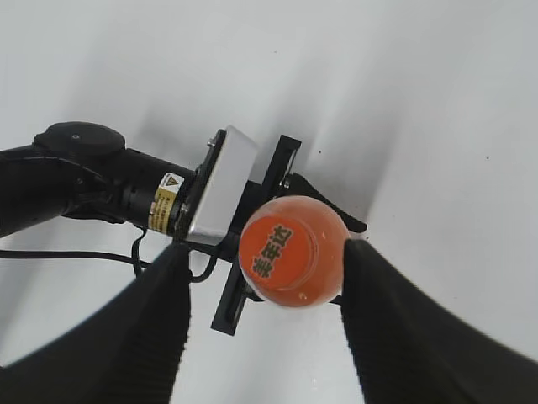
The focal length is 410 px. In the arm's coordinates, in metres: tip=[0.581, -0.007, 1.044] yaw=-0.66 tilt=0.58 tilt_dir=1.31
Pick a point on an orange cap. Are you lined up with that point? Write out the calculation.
Orange cap: at (277, 243)
Spot straight below the gripper: (292, 264)
Gap right in the image ≈ -0.005 m
Gap up in the image ≈ 0.009 m
Image right, in the arm's axes = (cos(yaw), sin(yaw)) = (cos(-0.66), sin(-0.66)) = (0.790, -0.613)
Image up, in the arm's axes = (-sin(yaw), cos(yaw)) = (0.613, 0.790)
Move = gap right × image right + gap up × image up = -0.005 × (0.790, -0.613) + 0.009 × (0.613, 0.790) = (0.002, 0.010) m
Target = tip + move = (0.581, -0.007) + (0.002, 0.010) = (0.583, 0.003) m
Distance to move = √(0.002² + 0.010²) = 0.010 m
Lined up (within 0.02 m)? 0.010 < 0.02, so yes
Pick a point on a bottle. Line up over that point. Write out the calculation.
Bottle: at (294, 237)
Spot straight below the gripper: (292, 264)
Gap right in the image ≈ 0.001 m
Gap up in the image ≈ 0.010 m
Image right, in the arm's axes = (cos(yaw), sin(yaw)) = (cos(-0.66), sin(-0.66)) = (0.790, -0.613)
Image up, in the arm's axes = (-sin(yaw), cos(yaw)) = (0.613, 0.790)
Move = gap right × image right + gap up × image up = 0.001 × (0.790, -0.613) + 0.010 × (0.613, 0.790) = (0.007, 0.007) m
Target = tip + move = (0.581, -0.007) + (0.007, 0.007) = (0.588, 0.000) m
Distance to move = √(0.007² + 0.007²) = 0.010 m
Lined up before the move (within 0.02 m)? 0.010 < 0.02, so yes
